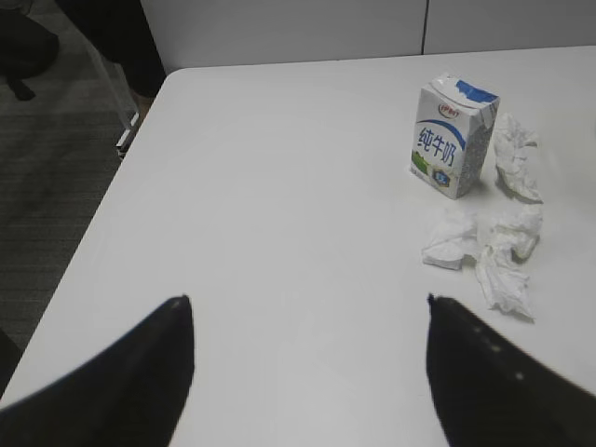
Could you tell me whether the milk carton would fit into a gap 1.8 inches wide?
No.
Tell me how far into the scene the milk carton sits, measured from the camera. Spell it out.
Eighteen inches.
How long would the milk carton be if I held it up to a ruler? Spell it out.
Four inches.
